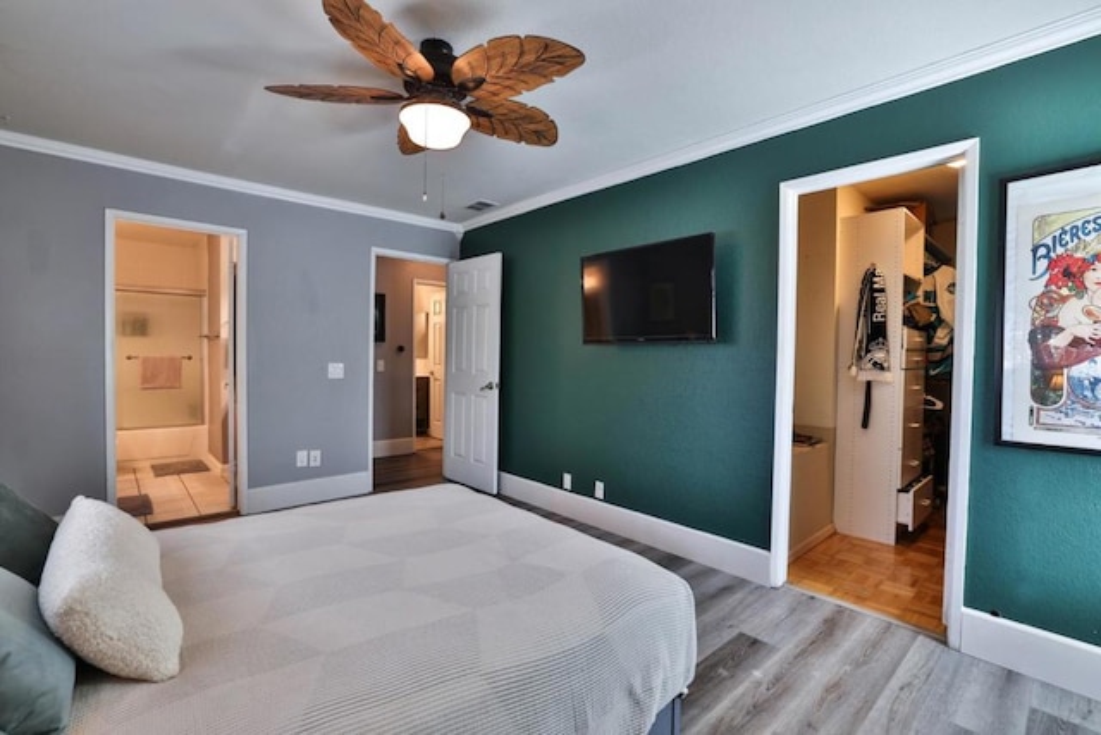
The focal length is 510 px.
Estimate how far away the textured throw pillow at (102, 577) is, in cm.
99.6
